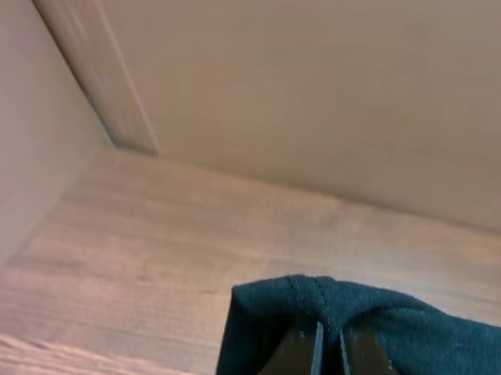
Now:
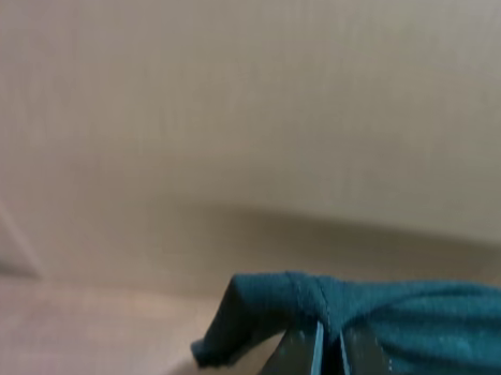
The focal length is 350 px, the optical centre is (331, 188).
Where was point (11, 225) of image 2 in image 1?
[138, 103]
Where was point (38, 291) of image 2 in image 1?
[156, 162]
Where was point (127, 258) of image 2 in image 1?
[217, 137]
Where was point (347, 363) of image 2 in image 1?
on the gripper
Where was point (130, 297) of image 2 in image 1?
[219, 173]
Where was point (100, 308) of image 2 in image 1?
[198, 178]
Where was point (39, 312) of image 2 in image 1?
[157, 176]
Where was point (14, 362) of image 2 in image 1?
[144, 204]
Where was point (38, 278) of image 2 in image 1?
[155, 152]
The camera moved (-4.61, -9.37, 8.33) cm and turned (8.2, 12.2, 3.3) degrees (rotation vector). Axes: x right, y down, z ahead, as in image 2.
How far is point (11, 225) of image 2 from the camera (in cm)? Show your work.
Match in image 1: (138, 103)
Lens distortion: too large to triangulate
Depth: about 45.5 cm
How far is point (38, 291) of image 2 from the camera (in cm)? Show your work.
Match in image 1: (156, 162)
Lens distortion: too large to triangulate
Depth: about 53.6 cm
